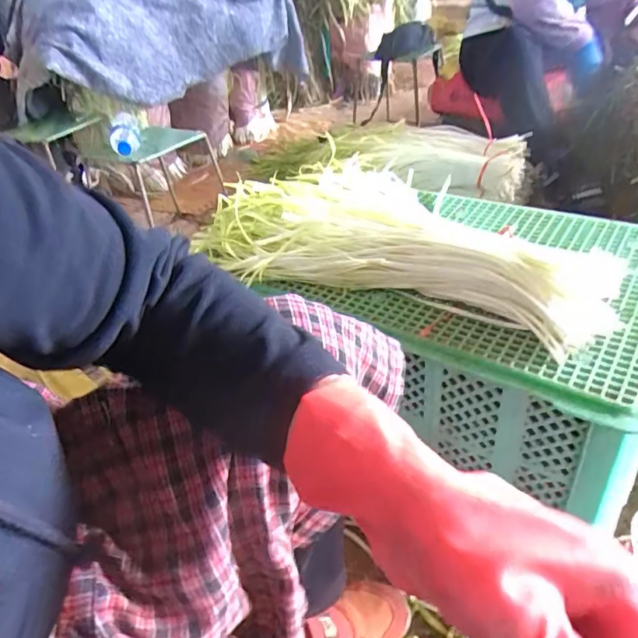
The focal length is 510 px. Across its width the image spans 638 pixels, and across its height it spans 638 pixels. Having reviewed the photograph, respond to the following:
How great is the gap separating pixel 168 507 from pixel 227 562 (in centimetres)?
5.2

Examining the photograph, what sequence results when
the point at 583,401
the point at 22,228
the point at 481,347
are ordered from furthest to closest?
the point at 481,347, the point at 583,401, the point at 22,228

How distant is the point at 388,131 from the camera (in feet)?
5.066

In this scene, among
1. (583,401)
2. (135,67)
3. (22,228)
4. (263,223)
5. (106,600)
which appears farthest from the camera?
(135,67)

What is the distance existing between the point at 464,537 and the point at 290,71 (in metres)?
2.710

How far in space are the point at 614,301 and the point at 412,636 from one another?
0.458 meters

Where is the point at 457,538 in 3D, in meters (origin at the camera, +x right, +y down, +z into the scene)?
(0.048, 0.076, 0.177)

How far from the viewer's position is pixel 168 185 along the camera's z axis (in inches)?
72.63

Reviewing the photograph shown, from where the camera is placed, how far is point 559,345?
0.533 m

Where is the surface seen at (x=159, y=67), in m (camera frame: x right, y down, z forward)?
(-0.545, -0.862, 1.748)

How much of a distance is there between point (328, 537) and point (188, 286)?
295 millimetres

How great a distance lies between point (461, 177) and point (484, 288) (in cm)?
80.6

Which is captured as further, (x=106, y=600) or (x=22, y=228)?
(x=106, y=600)

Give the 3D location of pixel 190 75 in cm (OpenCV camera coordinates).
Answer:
(-47.5, -90.0, 188.3)

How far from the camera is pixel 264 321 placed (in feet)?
0.941

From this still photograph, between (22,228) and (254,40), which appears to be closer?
(22,228)

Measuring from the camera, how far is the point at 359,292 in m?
0.668

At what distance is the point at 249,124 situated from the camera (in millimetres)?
2410

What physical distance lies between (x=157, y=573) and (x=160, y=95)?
1.719 metres

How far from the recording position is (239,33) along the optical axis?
79.50 inches

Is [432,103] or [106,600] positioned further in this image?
[432,103]

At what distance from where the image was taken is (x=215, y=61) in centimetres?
204.6

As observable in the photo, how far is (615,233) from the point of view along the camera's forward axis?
0.733 meters
